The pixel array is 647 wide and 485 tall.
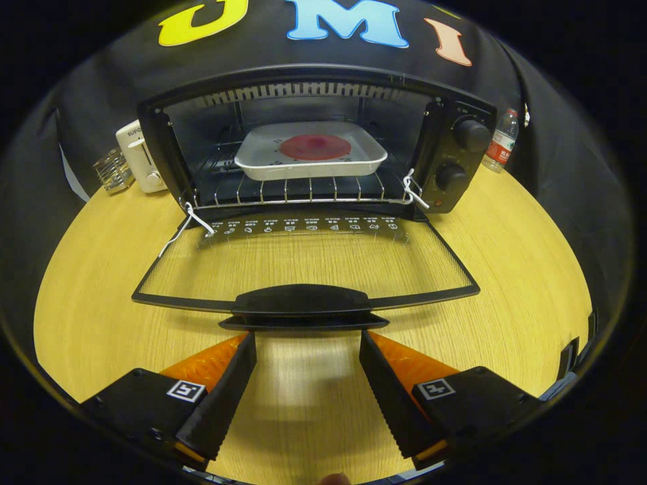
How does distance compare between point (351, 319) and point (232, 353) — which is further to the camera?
point (351, 319)

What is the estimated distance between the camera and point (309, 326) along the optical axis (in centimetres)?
12.8

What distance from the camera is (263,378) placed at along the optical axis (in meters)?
0.12

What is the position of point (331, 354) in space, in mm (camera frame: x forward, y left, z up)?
(138, -7, -94)

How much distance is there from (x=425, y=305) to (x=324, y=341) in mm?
94

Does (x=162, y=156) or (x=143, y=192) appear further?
(x=143, y=192)

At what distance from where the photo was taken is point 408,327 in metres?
0.15

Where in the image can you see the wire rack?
[292, 192]

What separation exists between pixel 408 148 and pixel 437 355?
22.6 centimetres

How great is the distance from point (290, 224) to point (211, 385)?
15.7cm

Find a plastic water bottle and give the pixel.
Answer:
(501, 141)

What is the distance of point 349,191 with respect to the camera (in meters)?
0.18

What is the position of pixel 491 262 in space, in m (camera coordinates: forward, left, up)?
(0.205, -0.208, -0.027)

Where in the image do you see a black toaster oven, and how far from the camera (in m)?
[453, 155], 0.168 m

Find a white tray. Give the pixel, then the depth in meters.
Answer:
(312, 165), 0.175 meters

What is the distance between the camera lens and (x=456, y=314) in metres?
0.16

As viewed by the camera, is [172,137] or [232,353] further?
[172,137]

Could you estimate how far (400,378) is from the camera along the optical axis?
7.8 centimetres

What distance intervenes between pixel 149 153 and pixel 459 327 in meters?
0.44

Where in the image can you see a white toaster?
(140, 156)

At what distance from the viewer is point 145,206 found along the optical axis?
246mm

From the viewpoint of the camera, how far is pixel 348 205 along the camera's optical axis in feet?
0.64

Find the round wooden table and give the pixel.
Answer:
(514, 283)
